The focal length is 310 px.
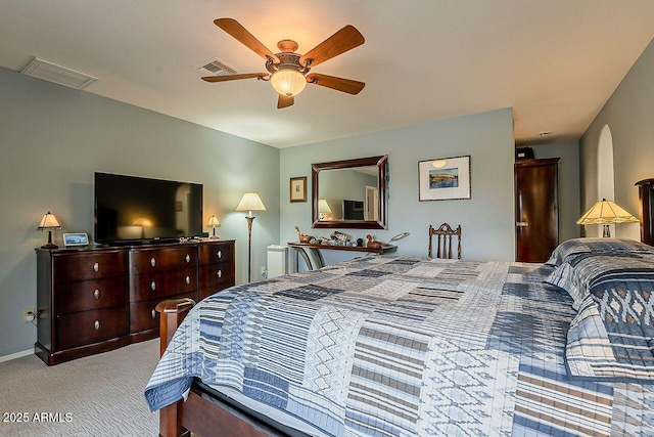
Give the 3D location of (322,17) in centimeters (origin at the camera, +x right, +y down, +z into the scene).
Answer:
(-3, -127, 199)

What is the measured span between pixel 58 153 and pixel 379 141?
3.66 meters

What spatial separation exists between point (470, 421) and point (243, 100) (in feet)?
10.9

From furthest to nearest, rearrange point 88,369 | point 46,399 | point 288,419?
point 88,369, point 46,399, point 288,419

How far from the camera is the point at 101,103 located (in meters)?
3.23

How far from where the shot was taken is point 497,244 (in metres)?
3.65

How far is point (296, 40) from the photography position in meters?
2.22

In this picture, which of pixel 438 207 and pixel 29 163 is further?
pixel 438 207

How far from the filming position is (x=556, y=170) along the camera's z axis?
4.51 m

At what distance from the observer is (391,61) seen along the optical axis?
2533mm

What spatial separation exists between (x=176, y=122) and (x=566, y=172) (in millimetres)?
5894

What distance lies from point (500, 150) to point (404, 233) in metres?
1.51

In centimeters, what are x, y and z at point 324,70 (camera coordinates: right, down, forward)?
(-2, -126, 267)

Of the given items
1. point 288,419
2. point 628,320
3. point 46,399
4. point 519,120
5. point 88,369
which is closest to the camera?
point 628,320

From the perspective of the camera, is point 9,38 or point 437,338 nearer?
point 437,338

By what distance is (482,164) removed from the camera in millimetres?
3725

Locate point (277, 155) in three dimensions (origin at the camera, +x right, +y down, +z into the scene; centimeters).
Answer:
(-87, -111, 546)

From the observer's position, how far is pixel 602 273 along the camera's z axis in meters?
1.07

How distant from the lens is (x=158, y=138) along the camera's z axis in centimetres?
372

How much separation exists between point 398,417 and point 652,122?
109 inches

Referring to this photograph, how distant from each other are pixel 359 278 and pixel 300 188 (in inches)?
139

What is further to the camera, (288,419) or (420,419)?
(288,419)

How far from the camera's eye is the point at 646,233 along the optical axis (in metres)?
2.10
